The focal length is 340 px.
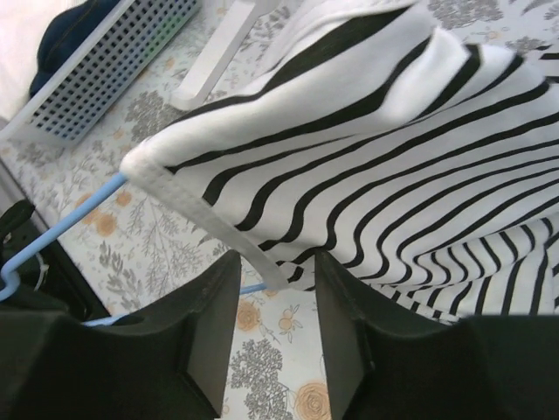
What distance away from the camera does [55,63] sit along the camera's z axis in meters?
0.35

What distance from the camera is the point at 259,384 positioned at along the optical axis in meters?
0.33

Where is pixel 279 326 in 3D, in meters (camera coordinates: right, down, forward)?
(-0.001, 0.112, 0.341)

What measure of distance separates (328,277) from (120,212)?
15.02 inches

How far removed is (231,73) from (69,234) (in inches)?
11.50

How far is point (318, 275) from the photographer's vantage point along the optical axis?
0.421 ft

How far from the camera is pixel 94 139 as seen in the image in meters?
0.46

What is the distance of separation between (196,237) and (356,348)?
13.41 inches

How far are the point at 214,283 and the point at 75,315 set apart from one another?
0.39 metres

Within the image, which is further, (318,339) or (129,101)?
(129,101)

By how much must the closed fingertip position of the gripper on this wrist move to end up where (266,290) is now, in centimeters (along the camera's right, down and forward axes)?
(-1.2, 6.0, 20.3)

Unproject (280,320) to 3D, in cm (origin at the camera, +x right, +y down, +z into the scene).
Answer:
(0.1, 10.6, 34.2)

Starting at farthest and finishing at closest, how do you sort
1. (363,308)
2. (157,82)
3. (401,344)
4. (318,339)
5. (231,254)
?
(157,82) > (318,339) > (231,254) > (363,308) > (401,344)

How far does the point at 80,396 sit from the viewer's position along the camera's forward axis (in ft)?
0.12

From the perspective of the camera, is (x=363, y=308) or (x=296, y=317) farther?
(x=296, y=317)

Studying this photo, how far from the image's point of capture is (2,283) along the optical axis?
138mm

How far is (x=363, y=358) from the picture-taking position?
0.197ft

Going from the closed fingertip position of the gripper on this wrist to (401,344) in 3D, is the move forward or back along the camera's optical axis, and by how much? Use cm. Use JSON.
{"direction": "back", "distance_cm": 10.5}

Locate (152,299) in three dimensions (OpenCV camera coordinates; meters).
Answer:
(-0.143, 0.096, 0.383)

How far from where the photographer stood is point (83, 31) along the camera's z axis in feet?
1.15

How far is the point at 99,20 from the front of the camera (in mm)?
354

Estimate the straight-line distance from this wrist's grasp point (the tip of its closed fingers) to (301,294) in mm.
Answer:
204

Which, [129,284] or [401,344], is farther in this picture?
[129,284]

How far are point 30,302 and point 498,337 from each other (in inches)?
6.69

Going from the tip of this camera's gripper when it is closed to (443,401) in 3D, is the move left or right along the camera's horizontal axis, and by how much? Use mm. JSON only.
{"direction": "right", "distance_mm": 20}

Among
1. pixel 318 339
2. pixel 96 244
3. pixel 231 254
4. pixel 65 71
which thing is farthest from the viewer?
pixel 96 244

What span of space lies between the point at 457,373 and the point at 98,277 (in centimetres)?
44.6
